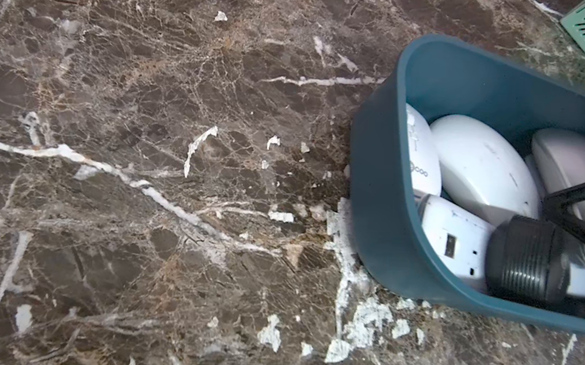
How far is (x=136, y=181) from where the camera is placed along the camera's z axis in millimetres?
206

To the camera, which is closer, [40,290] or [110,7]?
[40,290]

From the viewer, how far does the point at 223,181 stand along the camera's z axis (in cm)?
23.5

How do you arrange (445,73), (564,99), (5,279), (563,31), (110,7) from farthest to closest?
(563,31) → (564,99) → (445,73) → (110,7) → (5,279)

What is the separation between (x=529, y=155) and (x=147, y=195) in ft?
1.052

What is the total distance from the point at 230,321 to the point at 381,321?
0.341 ft

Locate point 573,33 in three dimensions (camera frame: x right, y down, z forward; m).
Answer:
(0.299, -0.155, 0.502)

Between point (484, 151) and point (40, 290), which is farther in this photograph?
point (484, 151)

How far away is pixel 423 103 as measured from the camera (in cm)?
32.7

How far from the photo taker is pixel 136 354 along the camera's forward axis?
177mm

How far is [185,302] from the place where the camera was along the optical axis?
19.8 centimetres

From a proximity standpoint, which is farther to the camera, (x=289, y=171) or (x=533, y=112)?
(x=533, y=112)

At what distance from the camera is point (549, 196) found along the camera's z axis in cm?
32.4

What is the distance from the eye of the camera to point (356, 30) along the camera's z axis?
347 mm

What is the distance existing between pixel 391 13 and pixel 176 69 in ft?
0.731

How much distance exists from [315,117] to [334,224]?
7.8 cm

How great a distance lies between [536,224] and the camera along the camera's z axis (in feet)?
0.900

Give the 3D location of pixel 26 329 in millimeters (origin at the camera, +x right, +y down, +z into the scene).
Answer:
(-130, 68, 155)

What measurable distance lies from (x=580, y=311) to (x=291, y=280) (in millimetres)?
239

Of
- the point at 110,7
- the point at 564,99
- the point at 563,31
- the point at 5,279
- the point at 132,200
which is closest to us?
the point at 5,279

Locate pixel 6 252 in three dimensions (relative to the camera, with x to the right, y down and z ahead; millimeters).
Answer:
(-146, 34, 160)

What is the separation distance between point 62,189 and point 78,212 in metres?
0.015

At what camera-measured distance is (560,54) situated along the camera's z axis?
0.484 metres
